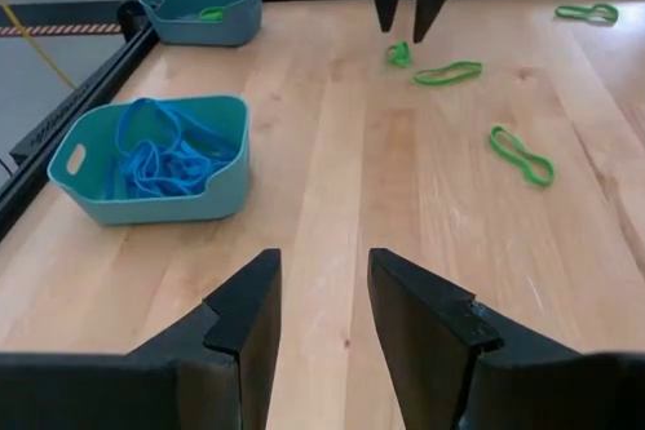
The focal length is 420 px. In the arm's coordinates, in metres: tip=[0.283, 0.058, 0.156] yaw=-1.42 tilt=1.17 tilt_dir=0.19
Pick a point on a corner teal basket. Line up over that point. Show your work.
Corner teal basket: at (220, 111)
Spot straight below the gripper: below the image
Error right in the image ≈ -0.081 m
Error up in the image ≈ 0.260 m
Image right, in the arm's axes = (cos(yaw), sin(yaw)) = (cos(-1.42), sin(-1.42)) = (0.150, -0.989)
Image up, in the arm's axes = (-sin(yaw), cos(yaw)) = (0.989, 0.150)
Move = error right × image right + error up × image up = -0.081 × (0.150, -0.989) + 0.260 × (0.989, 0.150) = (0.245, 0.119) m
Goal = tip + move = (0.283, 0.058) + (0.245, 0.119) = (0.528, 0.177) m
Distance to move = √(0.245² + 0.119²) = 0.272 m
Already lined up (within 0.02 m)? 0.272 ≥ 0.02, so no
